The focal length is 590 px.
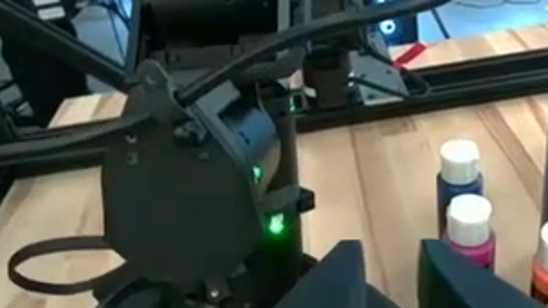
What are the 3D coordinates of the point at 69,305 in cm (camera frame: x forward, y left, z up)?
(49.6, 16.4, -12.3)

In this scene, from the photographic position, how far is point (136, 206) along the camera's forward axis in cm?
22.4

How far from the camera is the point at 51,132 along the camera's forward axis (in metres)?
0.72

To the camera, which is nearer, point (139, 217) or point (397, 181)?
point (139, 217)

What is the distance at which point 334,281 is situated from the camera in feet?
0.28

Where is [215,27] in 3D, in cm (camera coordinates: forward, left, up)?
(26.5, 2.5, 5.5)

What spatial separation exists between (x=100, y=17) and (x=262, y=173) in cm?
173.8

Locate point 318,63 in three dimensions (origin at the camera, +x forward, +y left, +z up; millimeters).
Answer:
(631, -49, 96)

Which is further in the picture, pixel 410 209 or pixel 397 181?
pixel 397 181

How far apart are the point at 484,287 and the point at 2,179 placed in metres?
0.68

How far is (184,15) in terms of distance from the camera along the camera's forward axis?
264 millimetres

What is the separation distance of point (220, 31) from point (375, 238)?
0.28 m

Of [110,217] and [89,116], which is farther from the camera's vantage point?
[89,116]

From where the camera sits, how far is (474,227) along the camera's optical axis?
34.5 centimetres

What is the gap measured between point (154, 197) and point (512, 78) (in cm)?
53.0

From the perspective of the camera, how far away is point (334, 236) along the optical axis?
0.50 meters

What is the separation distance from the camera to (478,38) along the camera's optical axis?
76.1cm

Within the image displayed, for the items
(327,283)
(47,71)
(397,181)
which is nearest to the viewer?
(327,283)

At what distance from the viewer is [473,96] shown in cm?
63.3

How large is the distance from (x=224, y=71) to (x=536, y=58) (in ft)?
1.80

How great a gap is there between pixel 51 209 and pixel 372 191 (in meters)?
0.32

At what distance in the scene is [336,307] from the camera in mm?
76

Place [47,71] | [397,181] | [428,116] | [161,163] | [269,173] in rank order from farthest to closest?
1. [47,71]
2. [428,116]
3. [397,181]
4. [269,173]
5. [161,163]
